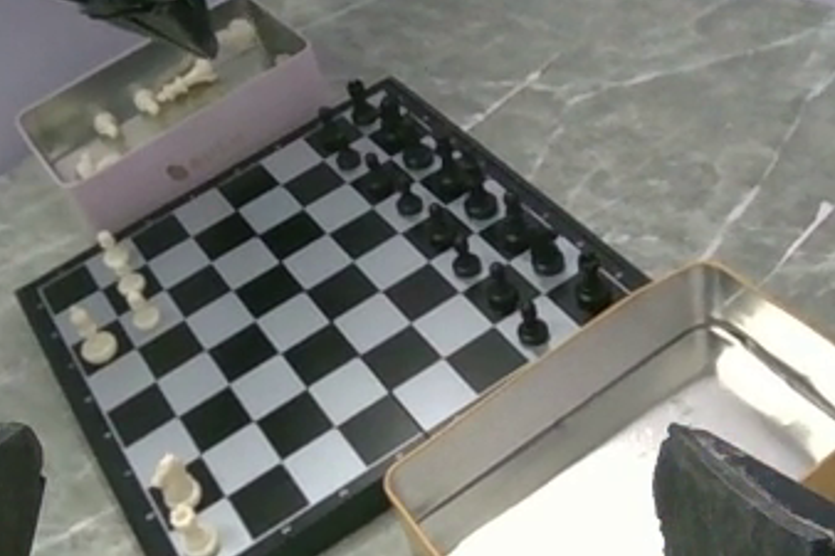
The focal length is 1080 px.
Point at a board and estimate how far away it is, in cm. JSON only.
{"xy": [324, 347], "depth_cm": 56.9}
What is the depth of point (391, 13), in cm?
80.6
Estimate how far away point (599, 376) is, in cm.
50.6
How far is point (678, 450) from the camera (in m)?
0.14
